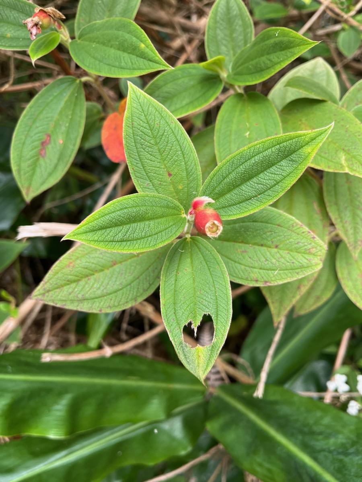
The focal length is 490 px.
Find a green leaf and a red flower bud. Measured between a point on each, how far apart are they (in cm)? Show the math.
Green leaf: pixel (195, 299), depth ≈ 24.4 cm
Red flower bud: pixel (208, 222), depth ≈ 22.2 cm
Gap across the image ≈ 3.8 cm
Depth gap = 24.4 - 22.2 = 2.2 cm
Total distance = sqrt(gap across the image^2 + depth gap^2) = sqrt(3.8^2 + 2.2^2) = 4.4 cm
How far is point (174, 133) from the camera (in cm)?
25.8
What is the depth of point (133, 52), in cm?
27.8
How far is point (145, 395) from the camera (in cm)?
35.8
